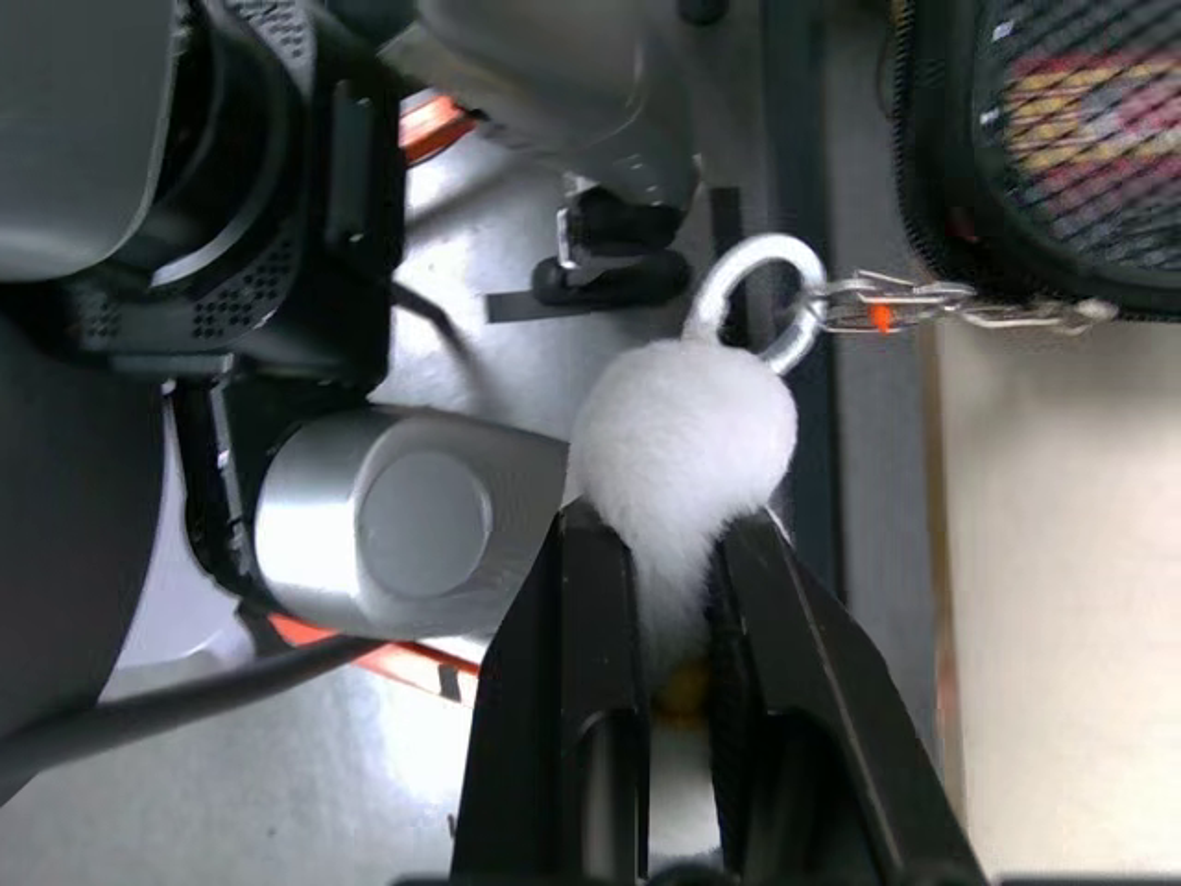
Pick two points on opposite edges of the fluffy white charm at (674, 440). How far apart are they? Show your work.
Physical span: about 2.6 cm
Opposite edges: (585, 400), (778, 488)
Span in pixels = sqrt((778 - 585)^2 + (488 - 400)^2) = 212 px
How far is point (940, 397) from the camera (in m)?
0.15
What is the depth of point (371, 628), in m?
0.28
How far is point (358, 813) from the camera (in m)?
0.95
